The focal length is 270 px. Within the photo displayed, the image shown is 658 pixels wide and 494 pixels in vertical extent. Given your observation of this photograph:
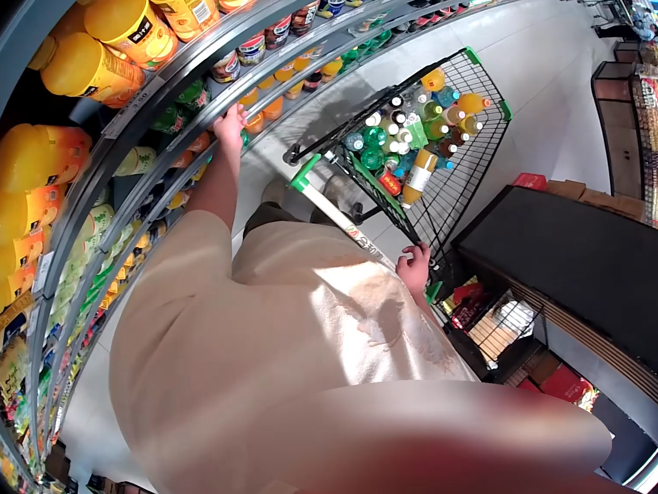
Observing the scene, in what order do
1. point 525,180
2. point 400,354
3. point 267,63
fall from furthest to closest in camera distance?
1. point 525,180
2. point 267,63
3. point 400,354

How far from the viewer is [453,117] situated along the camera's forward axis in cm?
93.8

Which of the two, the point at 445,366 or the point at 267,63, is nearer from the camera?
the point at 445,366

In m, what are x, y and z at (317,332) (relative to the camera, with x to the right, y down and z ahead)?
(-0.010, 0.074, 0.223)

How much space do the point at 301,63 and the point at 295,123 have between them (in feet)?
1.921

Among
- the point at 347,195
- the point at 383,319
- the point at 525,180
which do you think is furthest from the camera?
the point at 525,180

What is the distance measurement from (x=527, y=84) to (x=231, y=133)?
2.686 meters

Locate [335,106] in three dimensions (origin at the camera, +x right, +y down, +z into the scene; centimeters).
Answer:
(2.9, -82.9, 141.8)

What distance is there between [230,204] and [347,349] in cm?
37.3

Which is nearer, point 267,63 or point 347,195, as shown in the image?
point 267,63

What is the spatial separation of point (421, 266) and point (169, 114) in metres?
0.685

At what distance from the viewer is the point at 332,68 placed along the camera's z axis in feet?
3.439

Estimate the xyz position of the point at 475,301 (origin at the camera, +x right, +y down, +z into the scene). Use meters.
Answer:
(1.083, 0.401, 1.730)

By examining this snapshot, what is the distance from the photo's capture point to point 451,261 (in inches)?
76.26

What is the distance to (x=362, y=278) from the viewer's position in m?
0.361

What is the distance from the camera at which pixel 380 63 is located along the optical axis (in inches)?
54.39

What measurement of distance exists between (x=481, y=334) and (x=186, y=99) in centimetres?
165.0

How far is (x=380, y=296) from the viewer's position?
354mm

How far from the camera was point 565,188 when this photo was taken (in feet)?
5.154

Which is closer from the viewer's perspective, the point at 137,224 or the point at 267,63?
the point at 267,63

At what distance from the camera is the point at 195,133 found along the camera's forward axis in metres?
0.553

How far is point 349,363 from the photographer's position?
21.3 cm

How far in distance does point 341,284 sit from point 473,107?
3.504 feet
